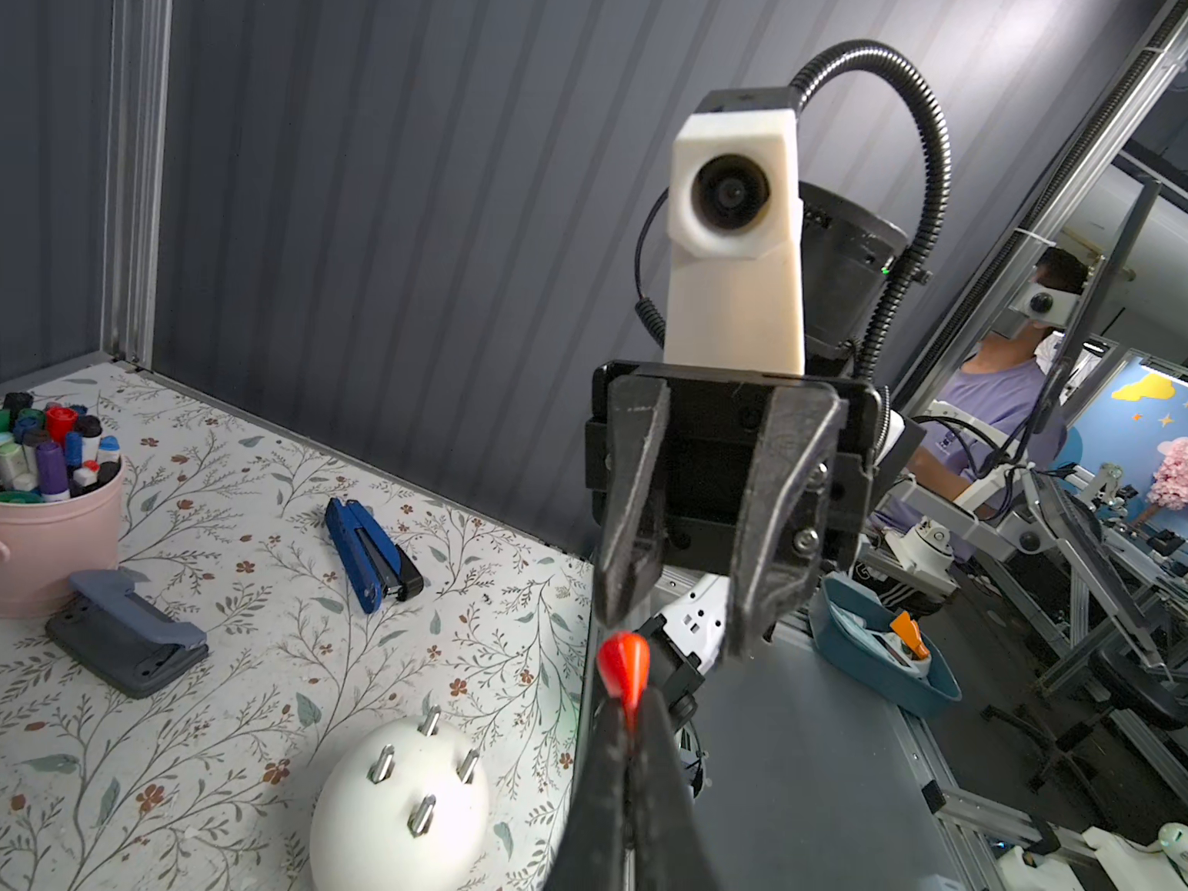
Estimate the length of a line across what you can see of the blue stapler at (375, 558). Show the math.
Real size ≈ 13.5 cm
Opposite edges: (346, 500), (396, 599)
Apparent size = √((396 - 346)² + (599 - 500)²) = 111 px
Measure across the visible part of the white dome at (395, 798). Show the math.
Real size ≈ 11.3 cm
Opposite edges: (318, 798), (491, 798)
Apparent size = 491 - 318 = 173 px
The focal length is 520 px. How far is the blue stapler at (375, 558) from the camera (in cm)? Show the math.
Depth = focal length × real size / apparent size = 520 × 13.5 / 111 = 63.2 cm
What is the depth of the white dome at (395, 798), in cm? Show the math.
Depth = focal length × real size / apparent size = 520 × 11.3 / 173 = 34.0 cm
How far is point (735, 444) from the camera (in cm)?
17.7
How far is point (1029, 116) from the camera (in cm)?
58.9
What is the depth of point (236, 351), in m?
0.742
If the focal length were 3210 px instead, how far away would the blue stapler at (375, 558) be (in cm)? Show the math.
Depth = focal length × real size / apparent size = 3210 × 13.5 / 111 = 390.4 cm
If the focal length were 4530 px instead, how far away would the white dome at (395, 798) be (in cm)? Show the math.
Depth = focal length × real size / apparent size = 4530 × 11.3 / 173 = 295.9 cm
